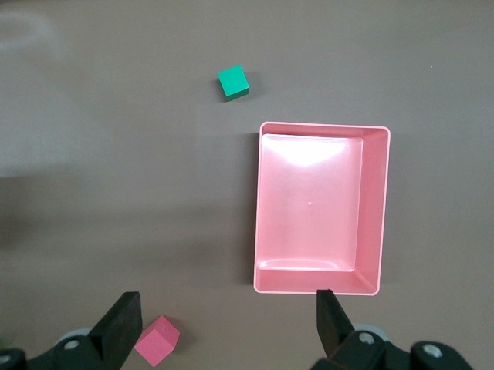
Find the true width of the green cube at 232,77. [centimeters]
4.9 cm
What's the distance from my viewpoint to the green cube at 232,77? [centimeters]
58.9 cm
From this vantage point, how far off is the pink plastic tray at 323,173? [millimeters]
653 mm
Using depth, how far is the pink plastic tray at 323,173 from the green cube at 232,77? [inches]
10.9 in
